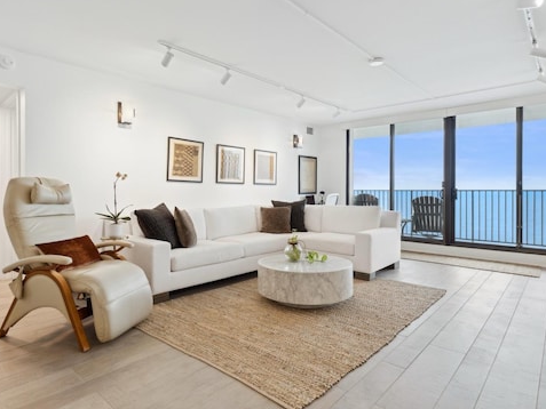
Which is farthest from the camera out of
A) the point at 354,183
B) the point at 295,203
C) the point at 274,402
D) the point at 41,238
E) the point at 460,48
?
the point at 354,183

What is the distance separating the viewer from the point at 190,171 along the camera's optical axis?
4935 millimetres

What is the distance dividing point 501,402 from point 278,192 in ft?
16.2

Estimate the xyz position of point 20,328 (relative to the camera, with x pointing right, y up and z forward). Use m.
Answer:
(-1.96, -0.96, 2.62)

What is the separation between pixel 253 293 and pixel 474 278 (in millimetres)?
2804

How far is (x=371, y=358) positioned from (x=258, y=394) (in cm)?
83

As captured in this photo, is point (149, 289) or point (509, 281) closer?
point (149, 289)

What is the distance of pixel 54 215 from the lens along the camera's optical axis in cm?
291

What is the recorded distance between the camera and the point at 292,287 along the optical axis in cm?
306

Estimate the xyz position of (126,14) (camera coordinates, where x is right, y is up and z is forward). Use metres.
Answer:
(-1.17, 1.52, 2.67)

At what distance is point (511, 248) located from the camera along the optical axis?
5.46m

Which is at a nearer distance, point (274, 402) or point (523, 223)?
point (274, 402)

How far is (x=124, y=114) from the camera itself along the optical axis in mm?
4116

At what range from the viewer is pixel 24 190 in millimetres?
2697

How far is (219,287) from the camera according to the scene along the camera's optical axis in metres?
3.87

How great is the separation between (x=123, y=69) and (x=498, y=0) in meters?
3.65

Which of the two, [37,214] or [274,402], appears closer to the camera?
[274,402]

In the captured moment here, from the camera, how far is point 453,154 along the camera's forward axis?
6020mm

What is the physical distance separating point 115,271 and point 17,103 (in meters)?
2.33

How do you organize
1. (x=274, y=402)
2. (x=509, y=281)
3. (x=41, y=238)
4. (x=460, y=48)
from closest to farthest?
(x=274, y=402) < (x=41, y=238) < (x=460, y=48) < (x=509, y=281)

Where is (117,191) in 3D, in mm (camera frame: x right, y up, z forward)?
(-1903, 162, 4136)

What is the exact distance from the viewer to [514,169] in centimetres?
556

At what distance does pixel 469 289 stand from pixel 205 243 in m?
2.98
